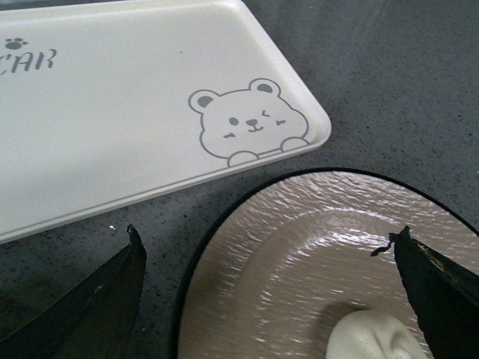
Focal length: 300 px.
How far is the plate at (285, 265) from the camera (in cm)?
19.1
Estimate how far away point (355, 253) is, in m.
0.21
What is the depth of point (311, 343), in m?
0.17
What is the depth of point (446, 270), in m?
0.08
